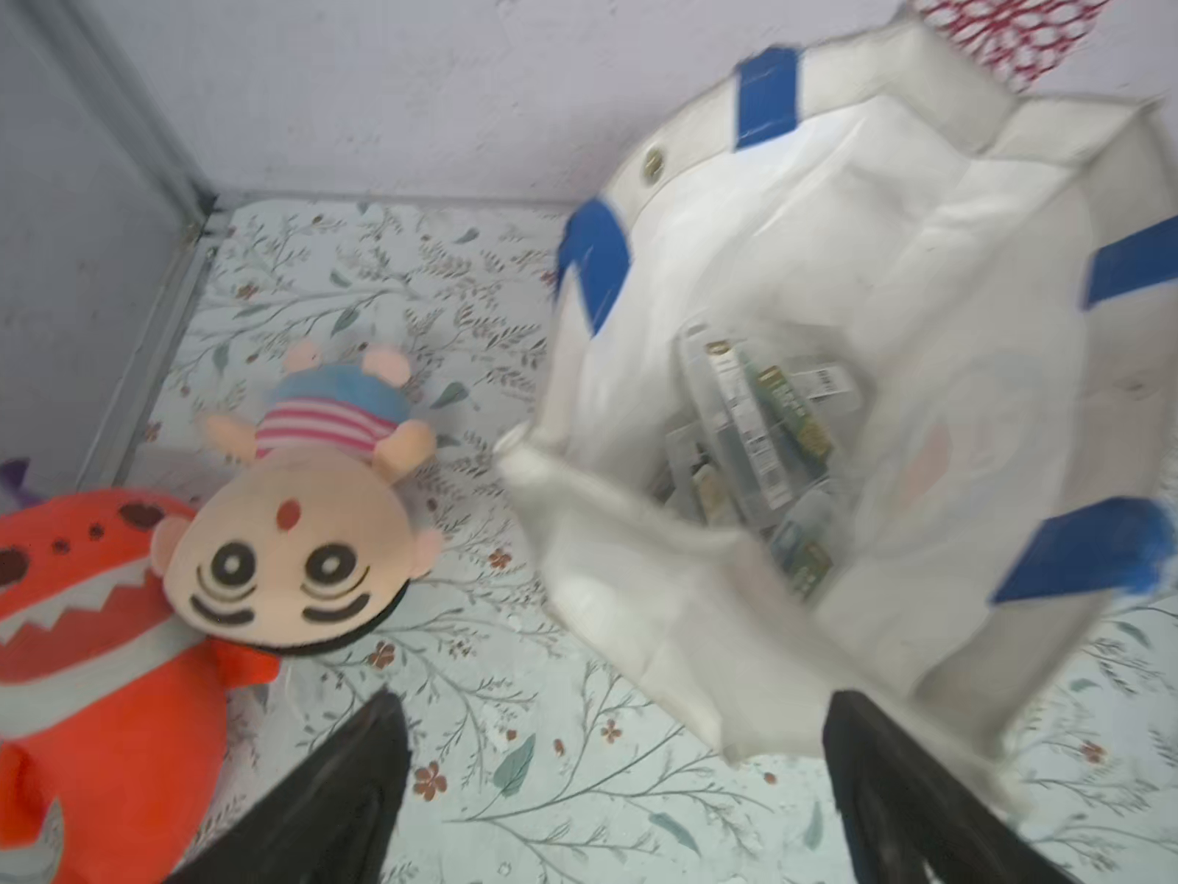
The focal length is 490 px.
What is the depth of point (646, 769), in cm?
29.3
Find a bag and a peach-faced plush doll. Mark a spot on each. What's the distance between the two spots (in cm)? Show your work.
Bag: at (922, 213), depth ≈ 28.6 cm
Peach-faced plush doll: at (294, 563), depth ≈ 24.0 cm
Gap in the image plane ≈ 37.9 cm
Depth gap = 28.6 − 24.0 = 4.6 cm
Straight-line distance = √(gap in the image plane² + depth gap²) = √(37.9² + 4.6²) = 38.2 cm
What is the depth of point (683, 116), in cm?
20.5
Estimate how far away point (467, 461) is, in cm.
37.1
